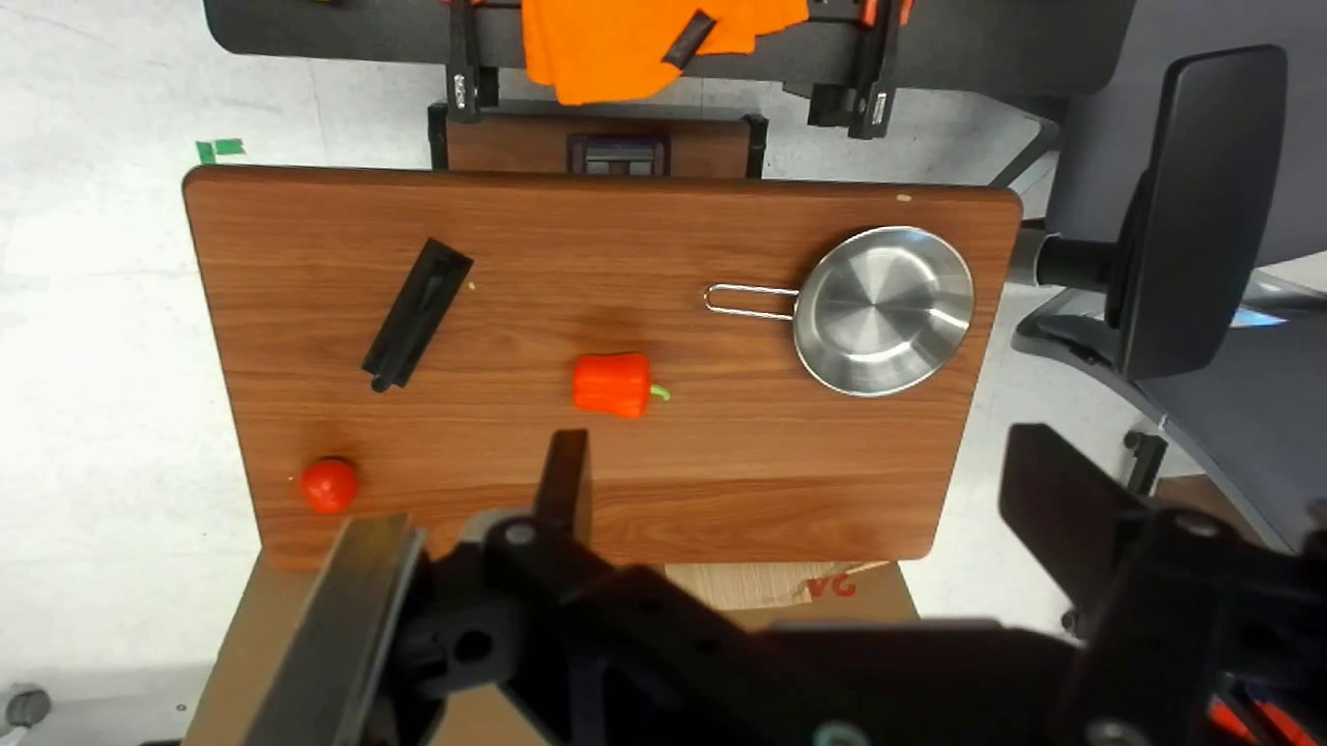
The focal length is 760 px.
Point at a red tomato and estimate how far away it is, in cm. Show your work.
Location: (331, 486)
Endpoints: (311, 465), (350, 504)
Span in pixels = sqrt((350 - 311)^2 + (504 - 465)^2) = 55 px
Real span: about 4.2 cm
Depth = focal length * real span / span in pixels = 760 * 4.2 / 55 = 58.0 cm
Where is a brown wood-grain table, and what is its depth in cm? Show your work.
Location: (467, 446)
Endpoints: (222, 366), (975, 389)
Span in pixels = sqrt((975 - 222)^2 + (389 - 366)^2) = 753 px
Real span: about 58.7 cm
Depth = focal length * real span / span in pixels = 760 * 58.7 / 753 = 59.2 cm
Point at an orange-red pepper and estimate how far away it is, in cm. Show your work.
Location: (612, 384)
Endpoints: (621, 354), (621, 417)
Span in pixels = 417 - 354 = 63 px
Real span: about 4.6 cm
Depth = focal length * real span / span in pixels = 760 * 4.6 / 63 = 55.5 cm
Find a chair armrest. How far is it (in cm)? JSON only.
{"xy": [1203, 207], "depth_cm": 56.3}
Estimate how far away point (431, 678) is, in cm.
11.0
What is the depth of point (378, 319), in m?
0.559
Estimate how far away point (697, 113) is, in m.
1.215
